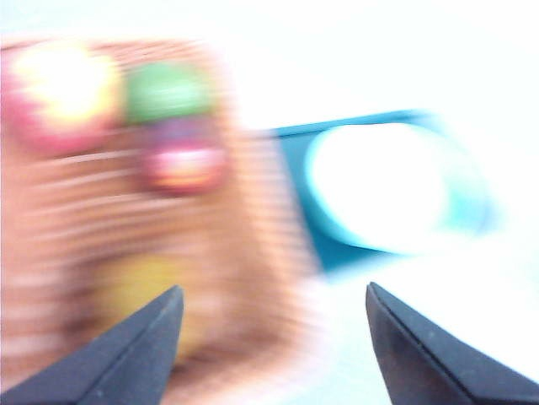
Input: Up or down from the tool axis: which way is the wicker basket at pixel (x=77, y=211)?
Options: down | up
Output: down
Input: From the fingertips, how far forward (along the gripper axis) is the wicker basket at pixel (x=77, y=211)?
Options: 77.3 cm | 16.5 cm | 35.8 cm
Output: 16.5 cm
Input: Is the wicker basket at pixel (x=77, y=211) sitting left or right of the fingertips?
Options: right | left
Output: left
